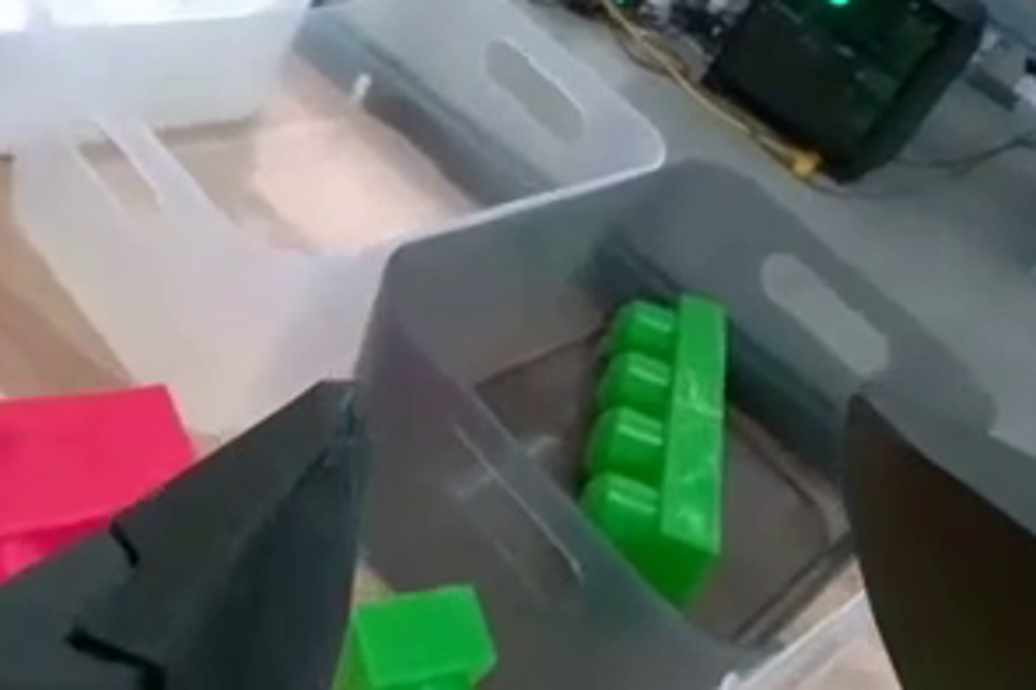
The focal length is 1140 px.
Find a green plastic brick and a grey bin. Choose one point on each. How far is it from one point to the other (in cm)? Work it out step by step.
Green plastic brick: pixel (652, 499), depth: about 34.7 cm
Grey bin: pixel (505, 292), depth: about 38.1 cm
Gap in the image plane: about 7.6 cm
Depth gap = 38.1 - 34.7 = 3.4 cm
Total distance = sqrt(gap in the image plane^2 + depth gap^2) = sqrt(7.6^2 + 3.4^2) = 8.3 cm
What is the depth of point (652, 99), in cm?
275.8
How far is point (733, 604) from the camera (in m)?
0.38
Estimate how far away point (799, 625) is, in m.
0.37
